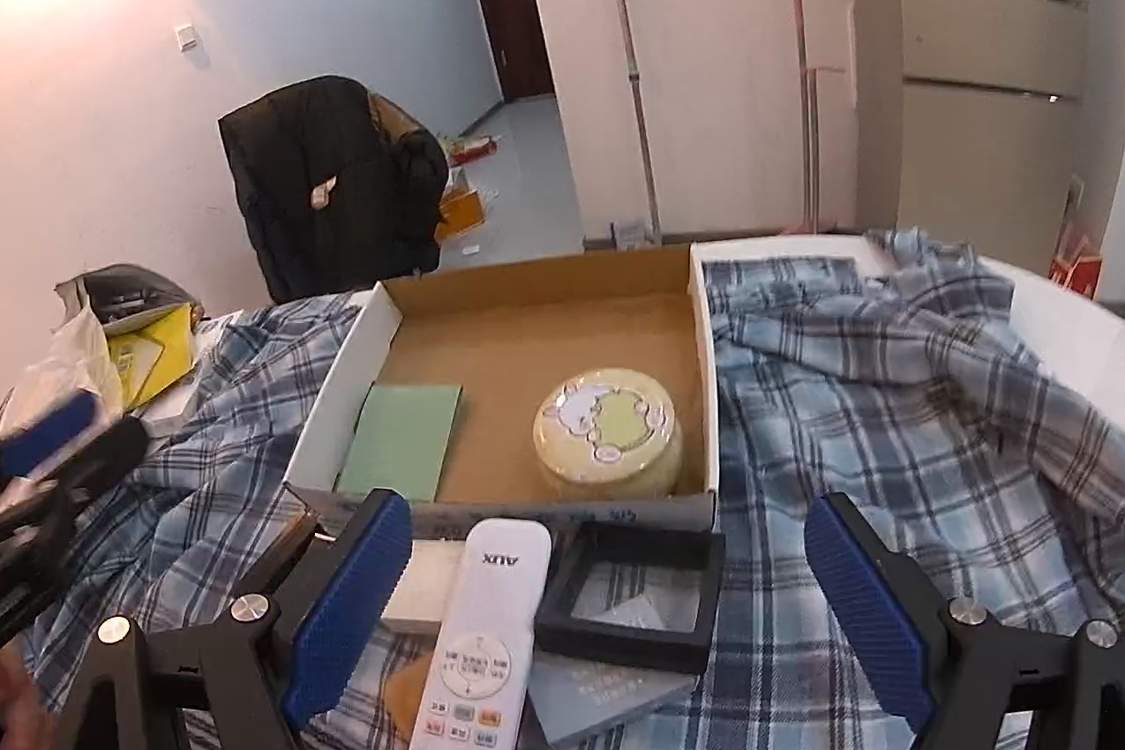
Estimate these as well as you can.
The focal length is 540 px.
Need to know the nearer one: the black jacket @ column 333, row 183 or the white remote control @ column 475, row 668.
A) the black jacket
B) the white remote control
B
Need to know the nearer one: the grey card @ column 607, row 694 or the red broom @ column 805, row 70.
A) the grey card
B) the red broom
A
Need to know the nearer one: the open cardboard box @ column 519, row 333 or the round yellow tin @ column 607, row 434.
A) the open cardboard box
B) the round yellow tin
B
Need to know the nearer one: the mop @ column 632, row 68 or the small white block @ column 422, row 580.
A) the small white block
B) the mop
A
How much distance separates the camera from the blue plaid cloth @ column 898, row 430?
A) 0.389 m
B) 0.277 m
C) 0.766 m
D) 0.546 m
B
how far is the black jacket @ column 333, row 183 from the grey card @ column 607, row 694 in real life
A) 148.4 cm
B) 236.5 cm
A
